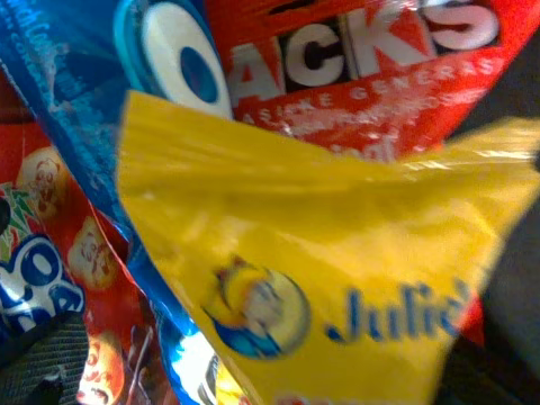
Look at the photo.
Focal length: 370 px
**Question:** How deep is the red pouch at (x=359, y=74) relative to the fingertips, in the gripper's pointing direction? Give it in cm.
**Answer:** Close to 2.5 centimeters.

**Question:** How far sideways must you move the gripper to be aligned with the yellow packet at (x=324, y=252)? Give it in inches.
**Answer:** Something like 0.5 inches right.

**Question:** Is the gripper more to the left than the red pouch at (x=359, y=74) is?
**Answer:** yes

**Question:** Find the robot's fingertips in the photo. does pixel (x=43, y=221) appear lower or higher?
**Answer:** In the photo, pixel (x=43, y=221) appears higher than the robot's fingertips.

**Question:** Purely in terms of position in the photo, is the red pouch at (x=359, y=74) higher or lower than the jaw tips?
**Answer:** In the photo, the red pouch at (x=359, y=74) appears higher than the jaw tips.

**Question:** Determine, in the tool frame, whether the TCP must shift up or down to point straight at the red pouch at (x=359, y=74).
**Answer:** Shift up.

